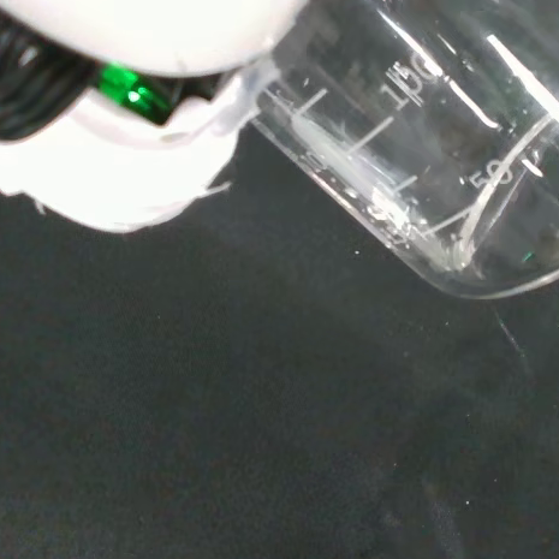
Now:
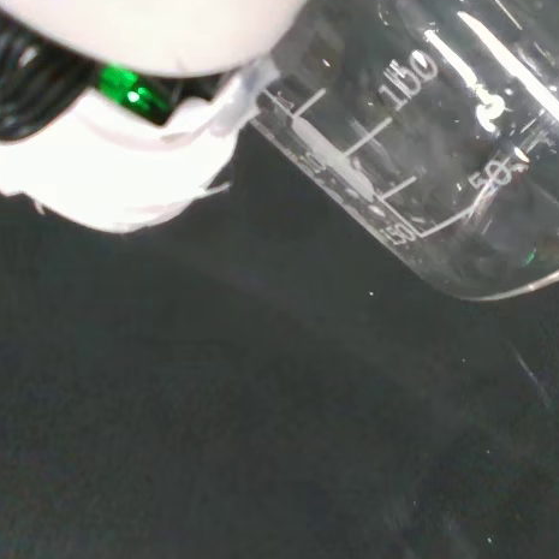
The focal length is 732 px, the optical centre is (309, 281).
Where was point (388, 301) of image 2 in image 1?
[375, 261]
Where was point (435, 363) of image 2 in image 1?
[419, 326]
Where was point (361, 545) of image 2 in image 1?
[340, 505]
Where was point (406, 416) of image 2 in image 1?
[389, 378]
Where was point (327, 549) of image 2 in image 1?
[306, 509]
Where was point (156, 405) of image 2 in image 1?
[135, 360]
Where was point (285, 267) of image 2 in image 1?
[271, 222]
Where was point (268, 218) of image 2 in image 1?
[255, 170]
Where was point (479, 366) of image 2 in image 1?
[462, 329]
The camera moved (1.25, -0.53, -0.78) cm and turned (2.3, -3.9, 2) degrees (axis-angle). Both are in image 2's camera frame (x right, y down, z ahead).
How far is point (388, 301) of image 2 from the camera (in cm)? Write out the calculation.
In image 1: (375, 261)
Lens distortion: small
With the camera's turn undone = (375, 261) rotated by (-2.3, 3.9, -2) degrees = (425, 287)
Parallax in x = 425 − 388 = 37 px
Pixels from centre = 425 − 309 = 116 px
Depth = (focal length × move right − pixels from centre × move ahead) ÷ parallax = (732 × 1.25 − 116 × (-0.78)) ÷ 37 = (915 − (-90.48)) ÷ 37 = 1005.48 ÷ 37 = 27.2 cm
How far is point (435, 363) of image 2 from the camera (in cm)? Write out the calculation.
In image 1: (419, 326)
Lens distortion: small
With the camera's turn undone = (419, 326) rotated by (-2.3, 3.9, -2) degrees = (473, 352)
Parallax in x = 473 − 435 = 38 px
Pixels from centre = 473 − 309 = 164 px
Depth = (focal length × move right − pixels from centre × move ahead) ÷ parallax = (732 × 1.25 − 164 × (-0.78)) ÷ 38 = (915 − (-127.92)) ÷ 38 = 1042.92 ÷ 38 = 27.4 cm
